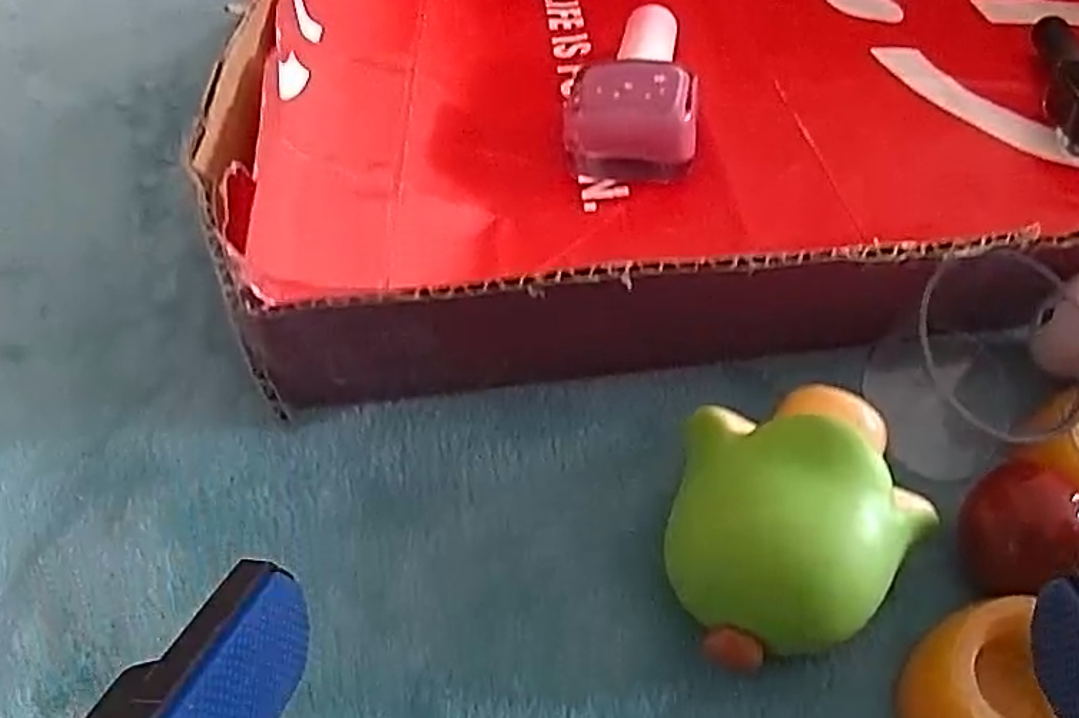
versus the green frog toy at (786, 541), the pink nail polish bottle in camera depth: farther
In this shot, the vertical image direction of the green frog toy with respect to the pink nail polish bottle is down.
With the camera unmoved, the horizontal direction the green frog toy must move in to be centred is left.
